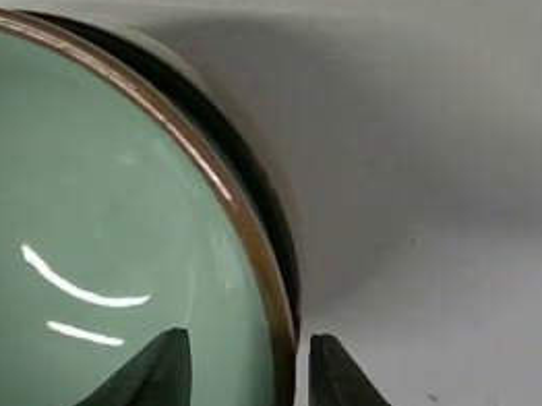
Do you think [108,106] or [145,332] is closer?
[108,106]

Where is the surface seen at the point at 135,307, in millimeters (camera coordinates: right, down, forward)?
(-33, 26, 197)

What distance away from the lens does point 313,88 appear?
0.205 m

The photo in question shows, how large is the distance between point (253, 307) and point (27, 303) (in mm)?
83

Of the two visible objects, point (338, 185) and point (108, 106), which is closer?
point (108, 106)

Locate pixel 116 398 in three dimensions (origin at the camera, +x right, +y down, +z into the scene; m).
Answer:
(-0.020, 0.026, 0.105)

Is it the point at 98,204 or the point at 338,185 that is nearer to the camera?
the point at 98,204

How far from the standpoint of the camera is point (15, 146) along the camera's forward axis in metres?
0.182

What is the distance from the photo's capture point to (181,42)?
210 millimetres

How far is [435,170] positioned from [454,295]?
1.35 inches

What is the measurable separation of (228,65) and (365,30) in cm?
3.6

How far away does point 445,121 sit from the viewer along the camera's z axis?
0.200m

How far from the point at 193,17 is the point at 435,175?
0.237ft

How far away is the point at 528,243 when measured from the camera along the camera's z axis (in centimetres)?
20.4

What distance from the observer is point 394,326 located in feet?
0.723

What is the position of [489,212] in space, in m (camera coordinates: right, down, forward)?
(0.055, 0.002, 0.204)

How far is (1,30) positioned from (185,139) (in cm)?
3.5

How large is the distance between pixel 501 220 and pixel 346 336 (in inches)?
2.11

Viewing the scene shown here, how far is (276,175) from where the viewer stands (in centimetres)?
21.5

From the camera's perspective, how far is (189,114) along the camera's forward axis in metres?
0.134

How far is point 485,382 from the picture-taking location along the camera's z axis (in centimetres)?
21.9
